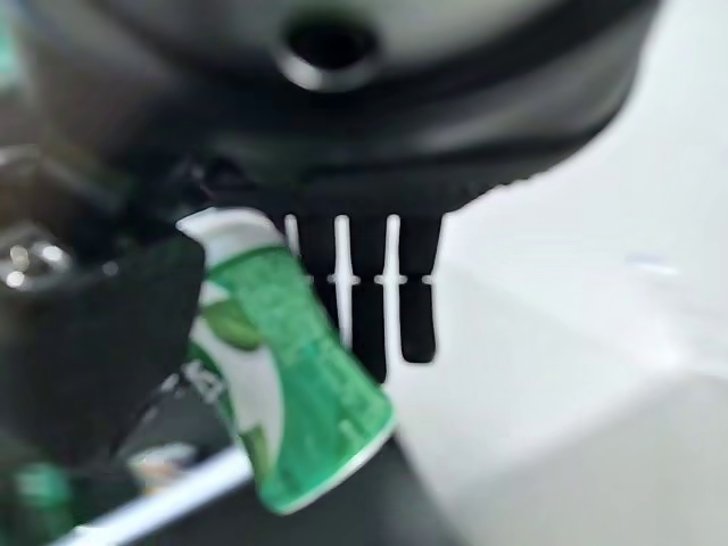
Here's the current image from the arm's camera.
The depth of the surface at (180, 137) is 5 centimetres.
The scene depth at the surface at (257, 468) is 9 centimetres.
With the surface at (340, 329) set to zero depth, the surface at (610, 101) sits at -7 centimetres.
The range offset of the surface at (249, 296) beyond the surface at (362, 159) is 3 centimetres.
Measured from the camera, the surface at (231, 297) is 9 centimetres away.
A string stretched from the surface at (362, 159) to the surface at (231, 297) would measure 5 centimetres.
